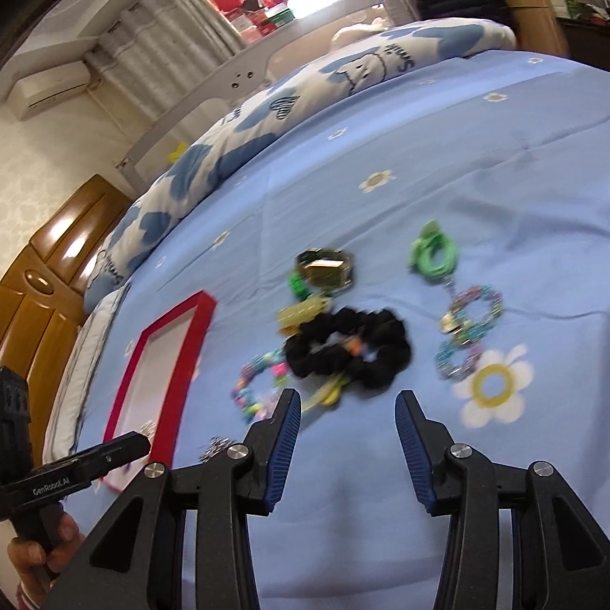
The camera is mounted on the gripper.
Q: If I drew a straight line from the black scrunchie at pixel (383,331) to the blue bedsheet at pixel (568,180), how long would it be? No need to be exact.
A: Approx. 23 cm
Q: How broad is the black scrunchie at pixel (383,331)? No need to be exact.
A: Approx. 5 cm
